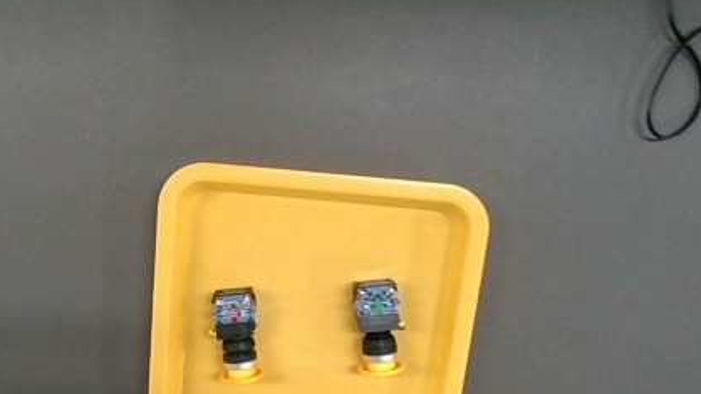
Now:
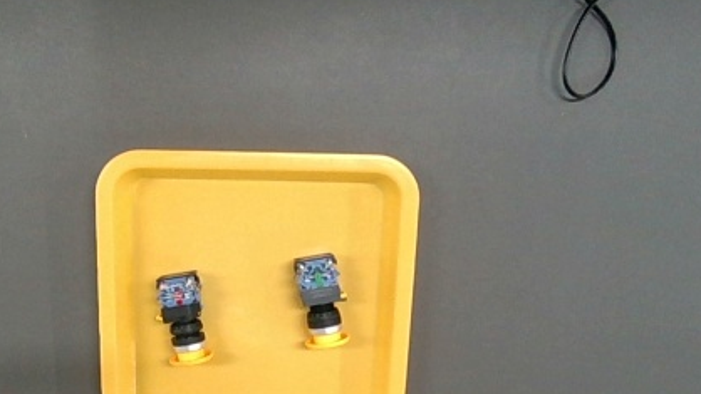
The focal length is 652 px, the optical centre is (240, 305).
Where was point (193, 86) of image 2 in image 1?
[265, 100]
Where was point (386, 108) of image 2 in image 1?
[460, 135]
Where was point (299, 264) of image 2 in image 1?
[359, 289]
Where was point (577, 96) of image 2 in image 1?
[659, 136]
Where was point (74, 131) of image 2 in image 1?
[139, 137]
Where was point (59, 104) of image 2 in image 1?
[126, 109]
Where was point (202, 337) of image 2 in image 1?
[254, 356]
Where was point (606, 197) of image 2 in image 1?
[678, 240]
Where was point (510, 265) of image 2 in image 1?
[573, 303]
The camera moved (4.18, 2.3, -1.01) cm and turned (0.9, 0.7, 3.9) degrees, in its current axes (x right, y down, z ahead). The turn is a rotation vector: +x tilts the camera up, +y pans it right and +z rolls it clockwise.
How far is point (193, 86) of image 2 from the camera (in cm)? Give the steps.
In image 1: (265, 100)
Lens distortion: small
Corrected for the turn = (265, 100) rotated by (-0.9, -0.7, -3.9) degrees = (243, 110)
Disparity in x = 243 - 193 = 50 px
Pixels from centre = 243 - 240 = 3 px
Depth = (focal length * move right - pixels from centre * move ahead) / disparity = (652 * 4.18 - 3 * (-1.01)) / 50 = (2725.36 - (-3.03)) / 50 = 2728.39 / 50 = 54.6 cm
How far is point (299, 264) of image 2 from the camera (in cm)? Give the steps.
In image 1: (359, 289)
Lens distortion: small
Corrected for the turn = (359, 289) rotated by (-0.9, -0.7, -3.9) degrees = (350, 291)
Disparity in x = 350 - 299 = 51 px
Pixels from centre = 350 - 240 = 110 px
Depth = (focal length * move right - pixels from centre * move ahead) / disparity = (652 * 4.18 - 110 * (-1.01)) / 51 = (2725.36 - (-111.1)) / 51 = 2836.46 / 51 = 55.6 cm
